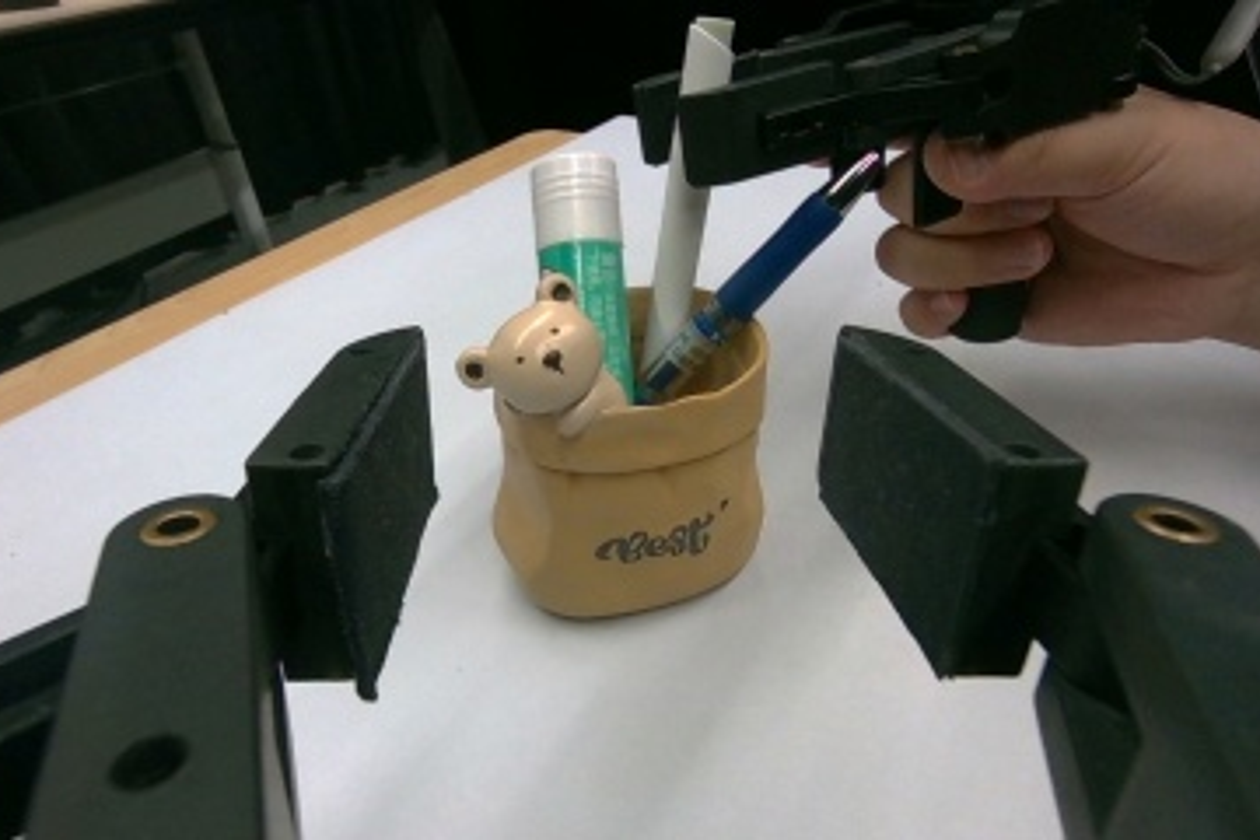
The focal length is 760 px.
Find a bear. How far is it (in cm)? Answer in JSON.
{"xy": [537, 362], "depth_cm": 17.7}
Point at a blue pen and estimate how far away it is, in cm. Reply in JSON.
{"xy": [810, 222], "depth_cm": 19.8}
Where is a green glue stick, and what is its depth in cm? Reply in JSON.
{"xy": [575, 180], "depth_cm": 21.6}
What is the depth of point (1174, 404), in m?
0.290
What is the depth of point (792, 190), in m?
0.493
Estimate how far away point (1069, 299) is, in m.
0.255
